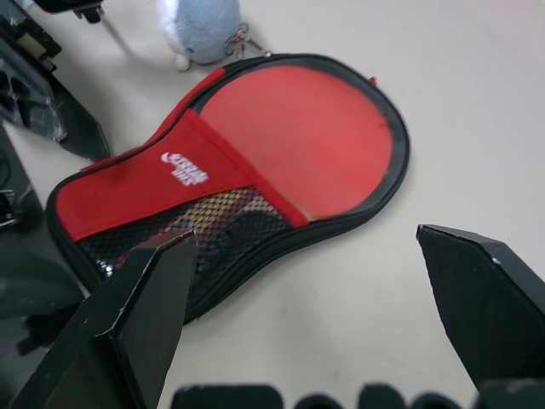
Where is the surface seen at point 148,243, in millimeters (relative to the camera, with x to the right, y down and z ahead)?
(-29, 10, 83)

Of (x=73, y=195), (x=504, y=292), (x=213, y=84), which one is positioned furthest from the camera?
(x=213, y=84)

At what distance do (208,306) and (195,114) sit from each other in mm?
136

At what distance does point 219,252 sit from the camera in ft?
0.624

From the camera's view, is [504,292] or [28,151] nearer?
[504,292]

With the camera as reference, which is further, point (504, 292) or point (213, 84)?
point (213, 84)

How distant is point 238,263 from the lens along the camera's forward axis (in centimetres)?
18.8

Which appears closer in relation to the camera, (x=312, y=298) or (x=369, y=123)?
(x=312, y=298)

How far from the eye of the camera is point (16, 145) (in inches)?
9.08

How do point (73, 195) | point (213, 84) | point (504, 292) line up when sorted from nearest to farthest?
point (504, 292)
point (73, 195)
point (213, 84)

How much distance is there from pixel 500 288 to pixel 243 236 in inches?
5.69

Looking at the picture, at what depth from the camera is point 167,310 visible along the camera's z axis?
7.6 centimetres

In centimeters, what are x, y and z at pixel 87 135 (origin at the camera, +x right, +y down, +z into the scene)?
(-10.7, -4.0, 19.8)

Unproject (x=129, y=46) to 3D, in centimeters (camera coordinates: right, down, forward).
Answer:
(-12.1, -13.7, 29.3)

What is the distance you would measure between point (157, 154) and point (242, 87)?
0.315ft

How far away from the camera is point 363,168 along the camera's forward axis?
25.5 centimetres

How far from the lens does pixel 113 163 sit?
0.212 m

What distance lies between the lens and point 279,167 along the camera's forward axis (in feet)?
0.789

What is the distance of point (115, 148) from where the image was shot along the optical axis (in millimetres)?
242

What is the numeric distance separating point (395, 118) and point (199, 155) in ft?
0.567

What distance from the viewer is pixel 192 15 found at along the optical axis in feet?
0.855

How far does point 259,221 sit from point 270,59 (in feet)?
0.546

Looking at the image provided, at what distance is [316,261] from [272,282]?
3.4 cm
